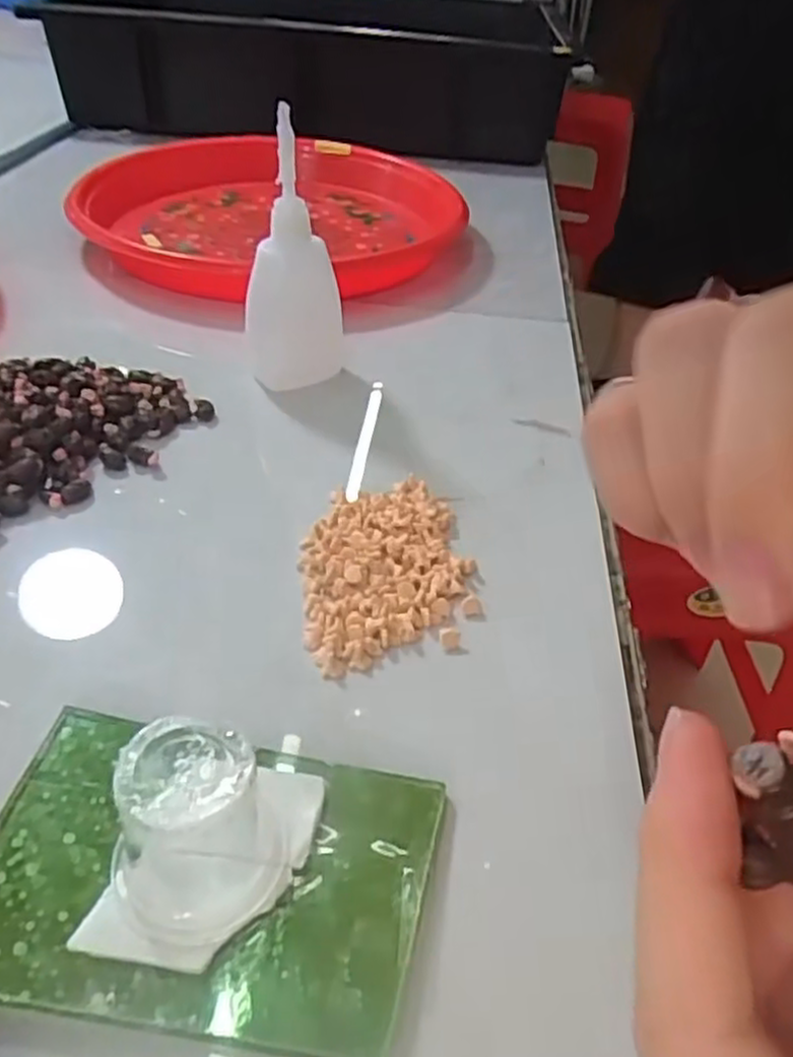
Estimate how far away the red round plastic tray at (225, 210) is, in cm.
50.2
